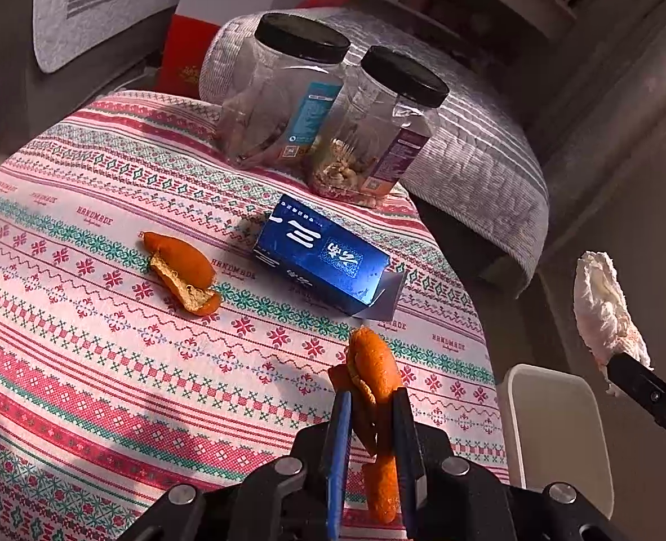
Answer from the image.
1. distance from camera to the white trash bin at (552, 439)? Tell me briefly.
0.41 m from the camera.
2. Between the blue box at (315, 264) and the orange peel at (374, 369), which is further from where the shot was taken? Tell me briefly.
My answer is the blue box.
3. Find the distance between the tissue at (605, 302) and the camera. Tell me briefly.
0.14 m or so.
